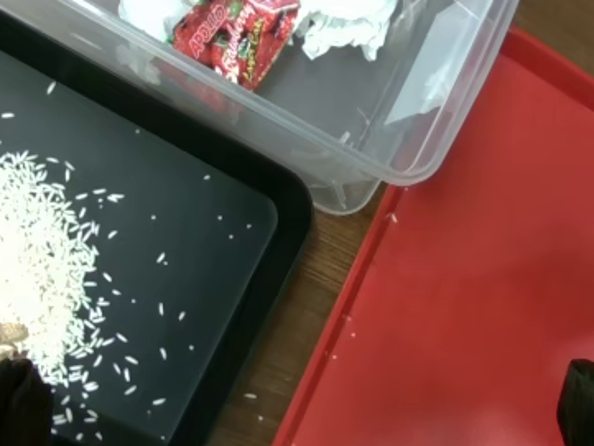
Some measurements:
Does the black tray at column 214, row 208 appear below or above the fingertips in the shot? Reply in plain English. The black tray at column 214, row 208 appears above the fingertips in the shot.
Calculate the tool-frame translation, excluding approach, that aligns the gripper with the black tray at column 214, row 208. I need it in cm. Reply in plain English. Move 5.2 centimetres to the left and 6.8 centimetres down.
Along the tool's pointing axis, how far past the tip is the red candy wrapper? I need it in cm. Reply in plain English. 23.7 centimetres ahead.
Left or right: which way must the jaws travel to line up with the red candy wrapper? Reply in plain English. Looks like left.
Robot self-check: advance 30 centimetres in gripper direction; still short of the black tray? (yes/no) no
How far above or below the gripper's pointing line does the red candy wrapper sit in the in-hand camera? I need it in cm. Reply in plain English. 2.4 centimetres up.
